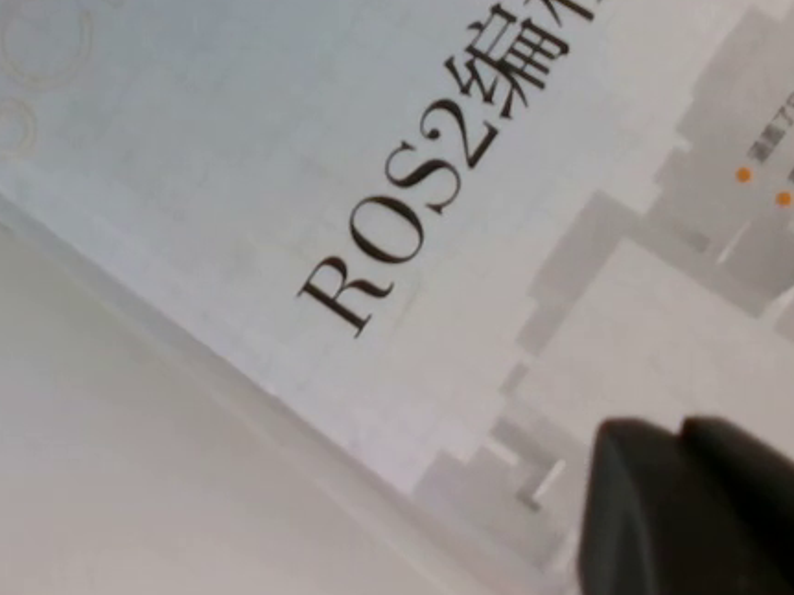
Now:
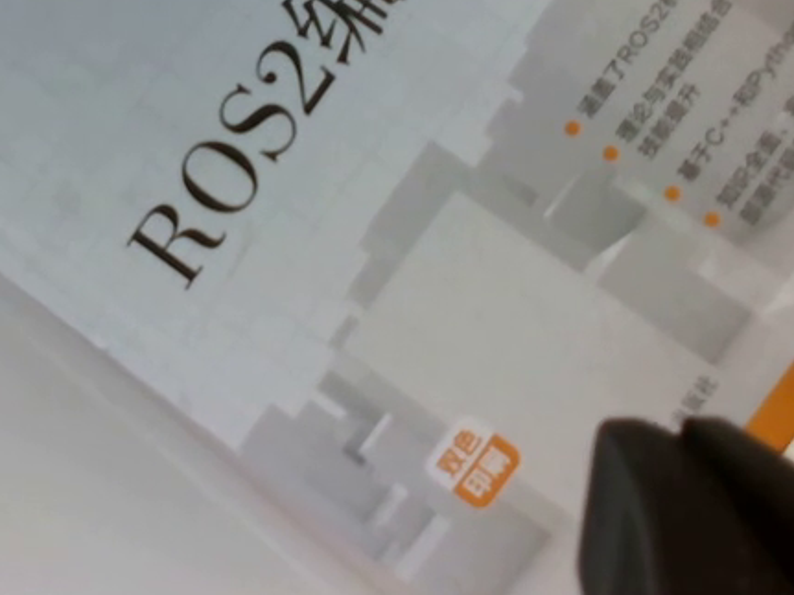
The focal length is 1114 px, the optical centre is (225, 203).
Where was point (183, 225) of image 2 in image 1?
[351, 276]
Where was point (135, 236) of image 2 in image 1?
[305, 287]
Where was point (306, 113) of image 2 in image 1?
[470, 166]
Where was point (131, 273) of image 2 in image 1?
[302, 322]
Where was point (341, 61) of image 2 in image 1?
[504, 116]
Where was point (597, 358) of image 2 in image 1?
[778, 405]
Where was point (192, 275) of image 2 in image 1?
[361, 323]
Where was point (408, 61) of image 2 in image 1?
[571, 114]
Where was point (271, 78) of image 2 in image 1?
[435, 134]
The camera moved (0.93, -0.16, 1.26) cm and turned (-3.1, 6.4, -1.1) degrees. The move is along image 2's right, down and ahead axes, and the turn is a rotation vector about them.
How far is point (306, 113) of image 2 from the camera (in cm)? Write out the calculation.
In image 1: (470, 166)
Lens distortion: small
With the camera's turn undone = (470, 166) rotated by (3.1, -6.4, 1.1) degrees = (344, 110)
Shift in x = 344 - 306 = 38 px
Pixels from centre = 344 - 225 = 119 px
Depth = (focal length * move right - pixels from centre * move ahead) / shift = (1114 * 0.93 - 119 * 1.26) / 38 = (1036.02 - 149.94) / 38 = 886.08 / 38 = 23.3 cm
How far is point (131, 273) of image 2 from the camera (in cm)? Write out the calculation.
In image 1: (302, 322)
Lens distortion: small
With the camera's turn undone = (302, 322) rotated by (3.1, -6.4, 1.1) degrees = (176, 261)
Shift in x = 176 - 131 = 45 px
Pixels from centre = 176 - 225 = -49 px
Depth = (focal length * move right - pixels from centre * move ahead) / shift = (1114 * 0.93 - (-49) * 1.26) / 45 = (1036.02 - (-61.74)) / 45 = 1097.76 / 45 = 24.4 cm
